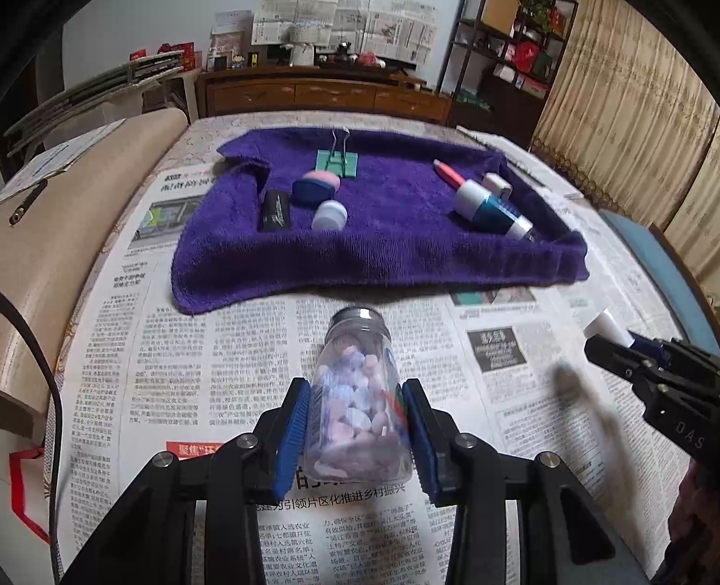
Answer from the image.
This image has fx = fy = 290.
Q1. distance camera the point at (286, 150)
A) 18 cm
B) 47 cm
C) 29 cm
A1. C) 29 cm

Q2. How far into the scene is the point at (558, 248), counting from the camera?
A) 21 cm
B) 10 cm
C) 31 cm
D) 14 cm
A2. A) 21 cm

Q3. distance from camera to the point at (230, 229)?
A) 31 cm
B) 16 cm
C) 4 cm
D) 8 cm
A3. B) 16 cm

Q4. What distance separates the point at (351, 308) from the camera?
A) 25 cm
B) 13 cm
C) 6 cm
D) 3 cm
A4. B) 13 cm

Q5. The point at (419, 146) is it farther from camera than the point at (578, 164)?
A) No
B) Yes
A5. A) No

